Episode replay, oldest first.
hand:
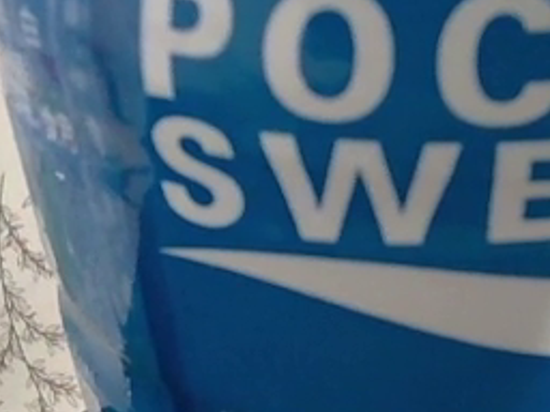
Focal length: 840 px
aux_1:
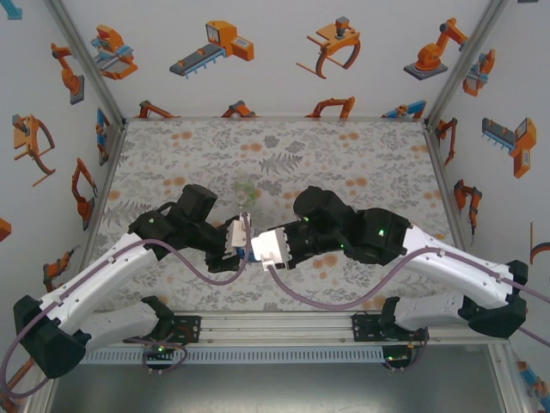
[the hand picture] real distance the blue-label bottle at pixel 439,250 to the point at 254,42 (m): 0.018
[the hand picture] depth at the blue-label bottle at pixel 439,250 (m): 0.055
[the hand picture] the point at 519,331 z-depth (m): 0.057
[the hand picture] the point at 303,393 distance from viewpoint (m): 0.060
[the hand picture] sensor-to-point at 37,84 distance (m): 0.064
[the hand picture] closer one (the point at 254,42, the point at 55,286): point at 254,42
